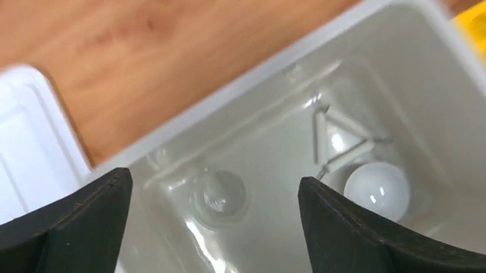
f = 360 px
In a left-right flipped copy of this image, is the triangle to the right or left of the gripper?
left
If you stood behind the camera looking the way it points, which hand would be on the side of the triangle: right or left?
right
